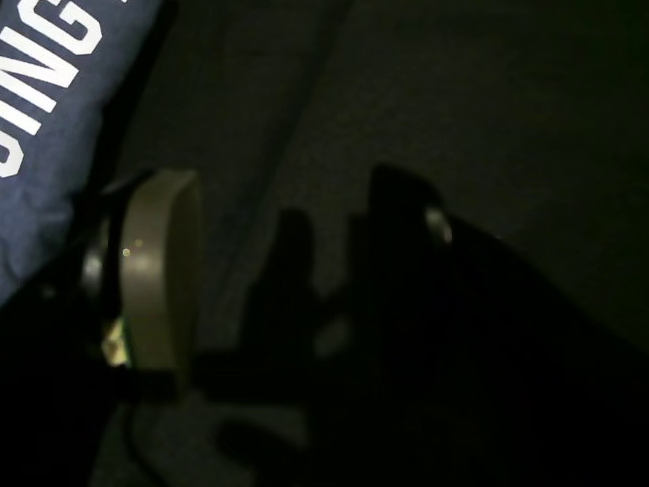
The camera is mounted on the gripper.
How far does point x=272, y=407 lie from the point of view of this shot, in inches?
roughly 10.1 in
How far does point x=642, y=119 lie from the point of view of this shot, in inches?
roughly 11.7 in
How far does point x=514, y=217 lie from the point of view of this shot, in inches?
roughly 11.1 in
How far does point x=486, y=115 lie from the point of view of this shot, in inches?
roughly 11.4 in
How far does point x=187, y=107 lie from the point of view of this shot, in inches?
roughly 10.8 in
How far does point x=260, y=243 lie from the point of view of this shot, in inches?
roughly 10.5 in
